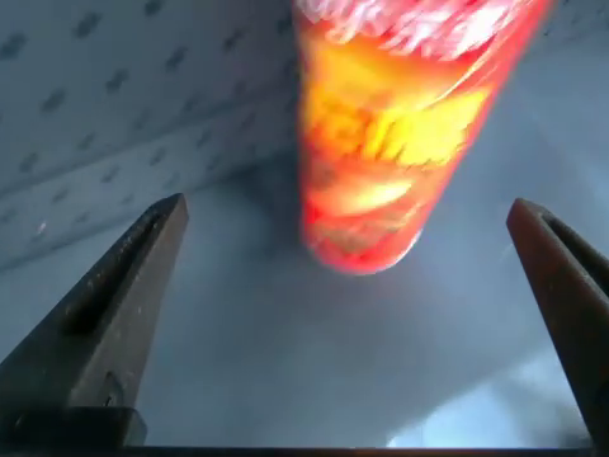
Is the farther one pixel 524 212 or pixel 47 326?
pixel 524 212

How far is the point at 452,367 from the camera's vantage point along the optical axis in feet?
0.633

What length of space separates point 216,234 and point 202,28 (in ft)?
0.339

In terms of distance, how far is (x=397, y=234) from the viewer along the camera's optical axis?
17.5 centimetres

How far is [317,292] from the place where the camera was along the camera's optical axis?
0.697 feet

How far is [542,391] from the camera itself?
188mm

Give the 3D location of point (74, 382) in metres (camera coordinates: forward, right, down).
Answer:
(0.069, -0.038, 0.025)

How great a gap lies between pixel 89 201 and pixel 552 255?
0.200m

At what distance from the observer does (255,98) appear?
205 mm

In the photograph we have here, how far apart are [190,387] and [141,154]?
0.112 meters

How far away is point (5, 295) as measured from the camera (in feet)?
0.701

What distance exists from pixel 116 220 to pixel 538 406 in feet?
0.753

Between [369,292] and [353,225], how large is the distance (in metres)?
0.056

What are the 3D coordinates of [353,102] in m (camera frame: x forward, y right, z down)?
(0.108, 0.013, -0.032)

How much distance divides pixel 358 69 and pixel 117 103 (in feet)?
0.379

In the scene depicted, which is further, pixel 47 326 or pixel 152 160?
pixel 152 160

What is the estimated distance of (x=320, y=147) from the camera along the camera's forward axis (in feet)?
0.441

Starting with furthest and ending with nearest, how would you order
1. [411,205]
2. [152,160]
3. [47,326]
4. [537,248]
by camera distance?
1. [152,160]
2. [411,205]
3. [537,248]
4. [47,326]

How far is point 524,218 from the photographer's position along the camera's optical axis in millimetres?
115

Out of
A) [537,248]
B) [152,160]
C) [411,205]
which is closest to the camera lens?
[537,248]

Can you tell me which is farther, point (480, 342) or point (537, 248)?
point (480, 342)

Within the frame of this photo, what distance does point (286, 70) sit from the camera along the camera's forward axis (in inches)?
7.85

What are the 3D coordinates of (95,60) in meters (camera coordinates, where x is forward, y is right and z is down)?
(0.151, -0.074, -0.060)
